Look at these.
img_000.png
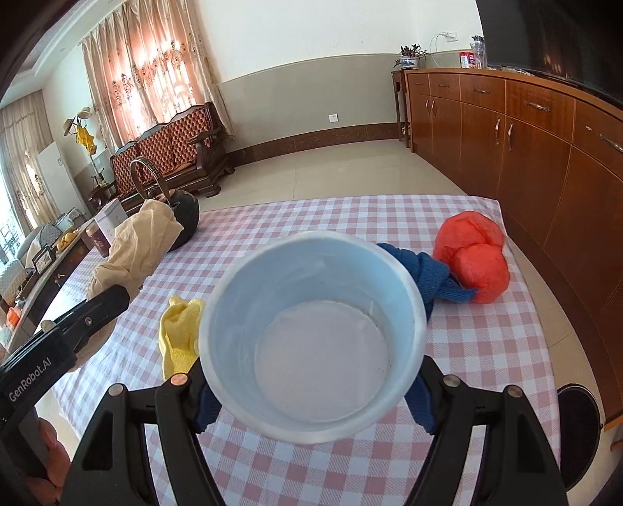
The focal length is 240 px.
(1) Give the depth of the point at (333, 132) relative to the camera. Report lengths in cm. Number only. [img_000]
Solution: 217.8
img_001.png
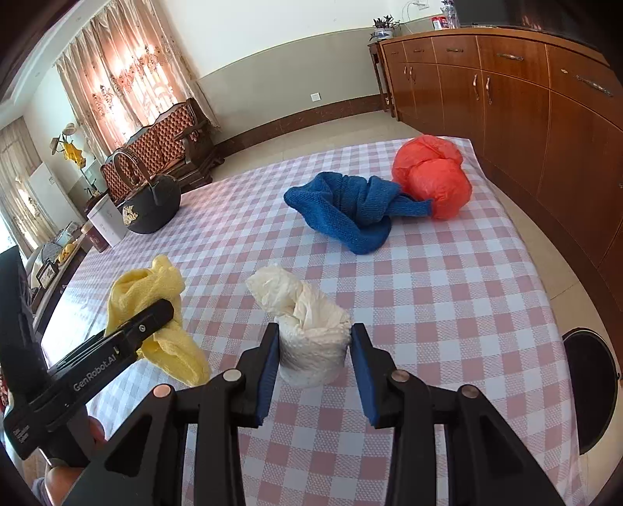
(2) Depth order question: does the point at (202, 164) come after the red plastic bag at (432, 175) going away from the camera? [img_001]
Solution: yes
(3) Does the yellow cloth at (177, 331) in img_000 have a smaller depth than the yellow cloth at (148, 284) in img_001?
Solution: no
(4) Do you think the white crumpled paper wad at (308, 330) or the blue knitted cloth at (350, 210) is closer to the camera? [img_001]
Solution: white crumpled paper wad
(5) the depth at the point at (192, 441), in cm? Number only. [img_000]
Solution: 4.6
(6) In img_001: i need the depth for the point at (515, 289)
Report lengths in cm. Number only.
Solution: 12.8
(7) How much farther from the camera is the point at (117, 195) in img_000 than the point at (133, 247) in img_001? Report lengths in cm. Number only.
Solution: 177.0
